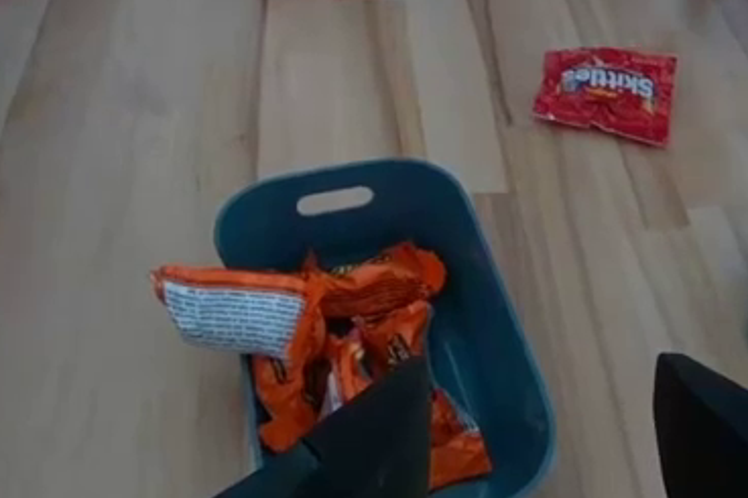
[request] If the camera swivels sideways, in which direction, right or left, is the red candy located at column 606, row 84 lost before it is ever centred?
[reply] left
[request] A person stands in front of the camera, facing it. Which of their hands, left or right, is farther from the red candy located at column 606, row 84?
[reply] right
